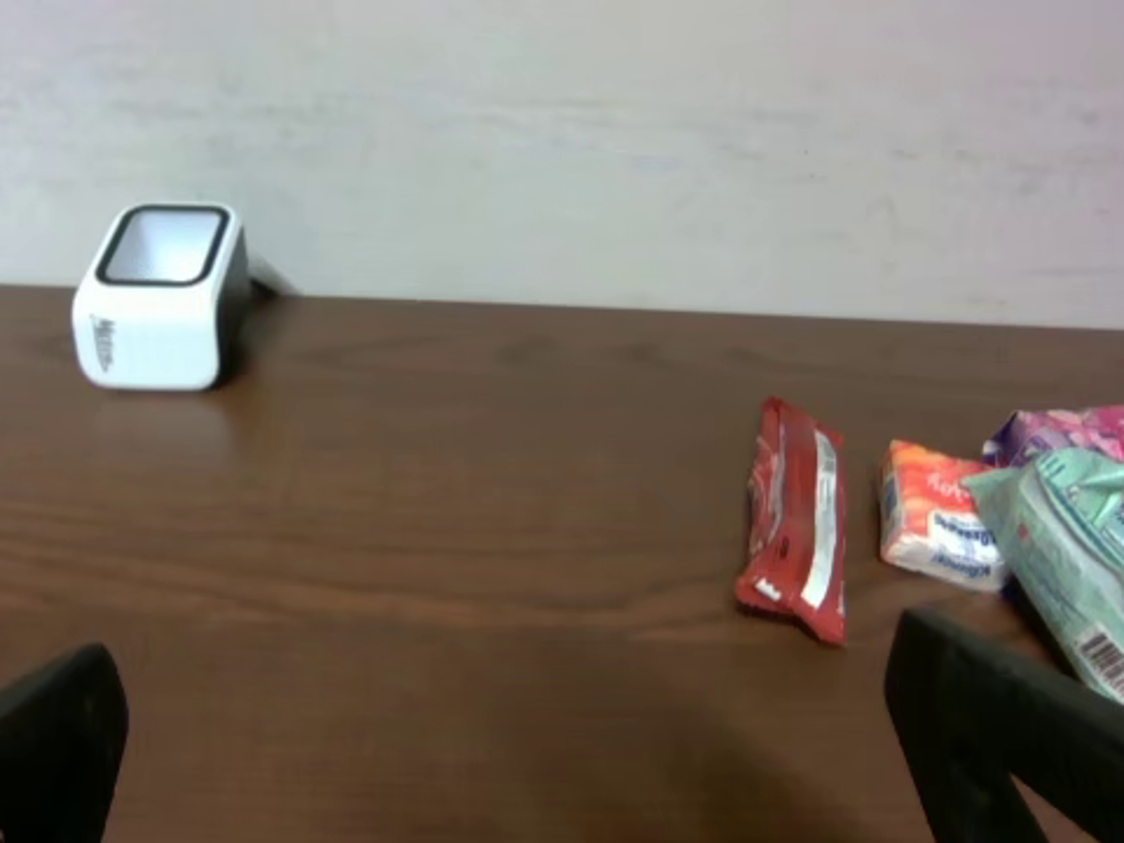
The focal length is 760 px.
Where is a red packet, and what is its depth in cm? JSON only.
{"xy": [790, 584], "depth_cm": 32.0}
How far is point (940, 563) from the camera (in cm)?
34.7
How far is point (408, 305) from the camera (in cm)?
61.1
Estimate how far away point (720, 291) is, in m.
0.608
